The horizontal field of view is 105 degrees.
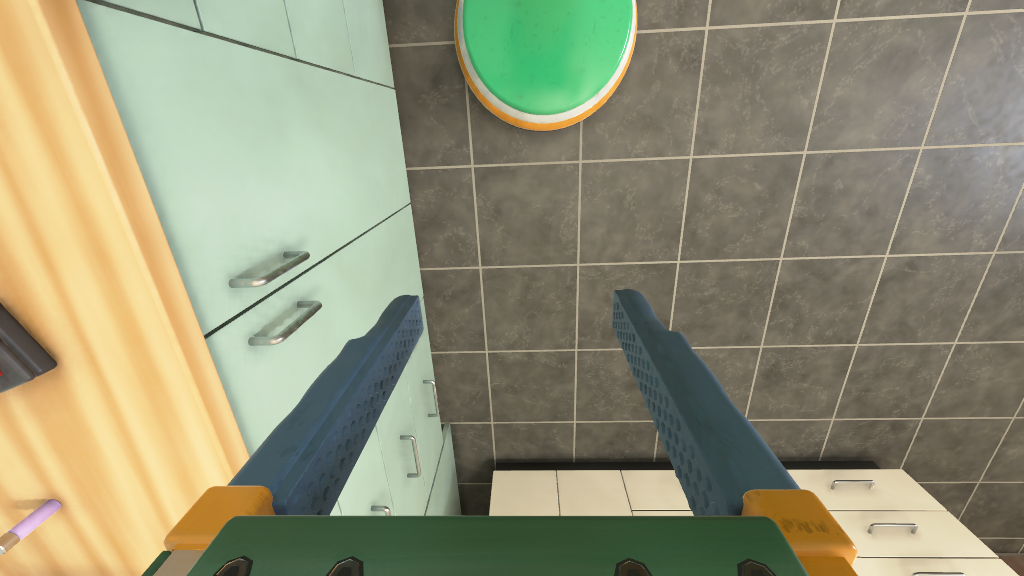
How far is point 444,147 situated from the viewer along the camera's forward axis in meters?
1.10

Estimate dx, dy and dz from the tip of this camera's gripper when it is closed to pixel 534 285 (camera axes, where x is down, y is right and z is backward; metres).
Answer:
(-0.017, 0.069, -1.076)

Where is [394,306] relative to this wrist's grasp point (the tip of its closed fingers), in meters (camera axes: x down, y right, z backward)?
(-0.002, -0.048, 0.013)

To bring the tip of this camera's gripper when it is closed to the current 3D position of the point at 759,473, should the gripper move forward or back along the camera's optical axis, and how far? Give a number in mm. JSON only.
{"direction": "back", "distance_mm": 93}

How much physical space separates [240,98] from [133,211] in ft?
0.68

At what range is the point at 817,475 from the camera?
133.2cm

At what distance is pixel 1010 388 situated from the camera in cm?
132.5

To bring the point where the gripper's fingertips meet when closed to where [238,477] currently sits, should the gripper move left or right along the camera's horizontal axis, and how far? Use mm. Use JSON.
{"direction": "left", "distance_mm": 57}

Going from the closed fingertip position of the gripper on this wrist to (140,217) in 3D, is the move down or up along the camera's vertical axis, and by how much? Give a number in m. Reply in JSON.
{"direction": "up", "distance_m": 0.064}

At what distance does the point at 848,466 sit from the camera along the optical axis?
1.44 meters

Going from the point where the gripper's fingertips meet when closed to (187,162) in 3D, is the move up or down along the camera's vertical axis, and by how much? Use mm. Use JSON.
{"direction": "up", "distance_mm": 126}

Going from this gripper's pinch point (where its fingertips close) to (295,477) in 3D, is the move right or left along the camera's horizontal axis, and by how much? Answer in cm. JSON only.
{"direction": "left", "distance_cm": 4.5}

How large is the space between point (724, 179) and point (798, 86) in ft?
0.89

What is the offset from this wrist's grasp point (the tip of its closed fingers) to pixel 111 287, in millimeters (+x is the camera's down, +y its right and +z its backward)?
(-10, -318, -144)

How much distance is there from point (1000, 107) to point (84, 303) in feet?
5.94

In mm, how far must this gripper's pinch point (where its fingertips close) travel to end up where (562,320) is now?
1135

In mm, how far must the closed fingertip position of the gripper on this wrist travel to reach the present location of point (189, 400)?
355

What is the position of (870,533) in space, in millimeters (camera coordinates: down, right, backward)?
(709, 1035, -1139)

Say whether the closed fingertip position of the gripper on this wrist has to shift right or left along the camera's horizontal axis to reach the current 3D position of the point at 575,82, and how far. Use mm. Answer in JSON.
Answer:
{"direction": "right", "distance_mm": 135}

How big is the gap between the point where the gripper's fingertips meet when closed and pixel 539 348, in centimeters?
118.1
